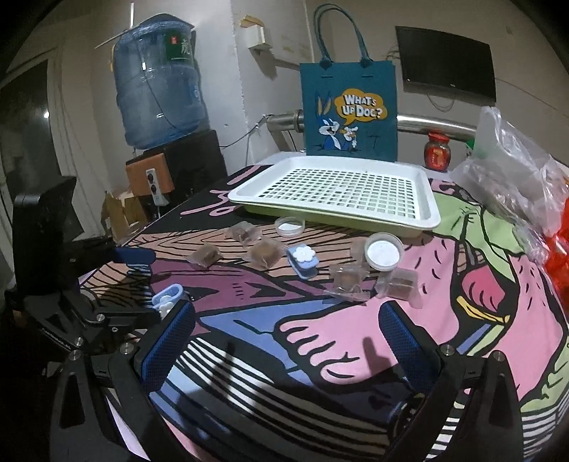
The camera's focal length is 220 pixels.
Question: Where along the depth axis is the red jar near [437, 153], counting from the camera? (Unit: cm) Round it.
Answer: 45 cm

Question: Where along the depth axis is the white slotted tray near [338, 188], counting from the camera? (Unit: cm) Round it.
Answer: 38 cm

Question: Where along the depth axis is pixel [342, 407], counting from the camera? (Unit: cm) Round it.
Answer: 11 cm

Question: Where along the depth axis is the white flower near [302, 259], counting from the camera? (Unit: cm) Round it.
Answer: 21 cm

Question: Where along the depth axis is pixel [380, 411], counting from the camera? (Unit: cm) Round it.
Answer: 10 cm

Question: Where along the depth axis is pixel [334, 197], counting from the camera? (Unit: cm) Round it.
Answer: 35 cm

